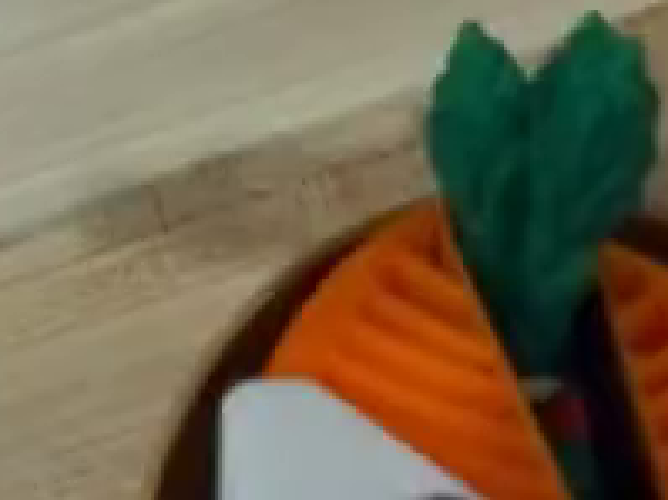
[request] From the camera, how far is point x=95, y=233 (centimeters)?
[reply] I'd estimate 32.9 centimeters.
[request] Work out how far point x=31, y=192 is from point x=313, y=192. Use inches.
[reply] Roughly 3.1 inches in a straight line.
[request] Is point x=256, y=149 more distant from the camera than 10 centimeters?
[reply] Yes
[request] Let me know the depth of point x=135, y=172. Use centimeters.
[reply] It's about 33.0 centimeters away.
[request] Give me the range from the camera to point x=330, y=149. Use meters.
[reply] Close to 0.327 meters.
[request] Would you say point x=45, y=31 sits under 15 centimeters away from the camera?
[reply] No
